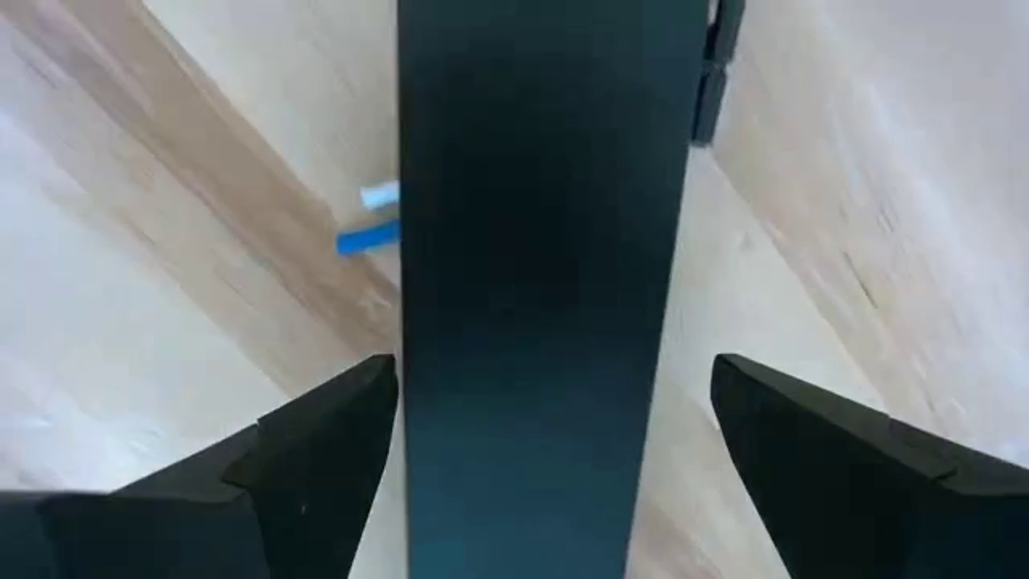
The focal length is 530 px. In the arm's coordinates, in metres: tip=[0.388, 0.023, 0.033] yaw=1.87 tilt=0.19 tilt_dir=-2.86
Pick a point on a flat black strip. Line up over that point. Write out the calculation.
Flat black strip: pixel (539, 290)
Going straight down, the gripper lands at: (552, 341)
Offset right in the picture ≈ -0.003 m
Offset up in the picture ≈ 0.014 m
Picture right, in the arm's axes = (cos(yaw), sin(yaw)) = (cos(1.87), sin(1.87)) = (-0.295, 0.956)
Picture up, in the arm's axes = (-sin(yaw), cos(yaw)) = (-0.956, -0.295)
Move = offset right × picture right + offset up × picture up = -0.003 × (-0.295, 0.956) + 0.014 × (-0.956, -0.295) = (-0.012, -0.007) m
New position = tip + move = (0.388, 0.023) + (-0.012, -0.007) = (0.376, 0.016) m
Length of the move = √((-0.012)² + (-0.007)²) = 0.014 m
Lined up before the move (within 0.02 m)? 0.014 < 0.02, so yes
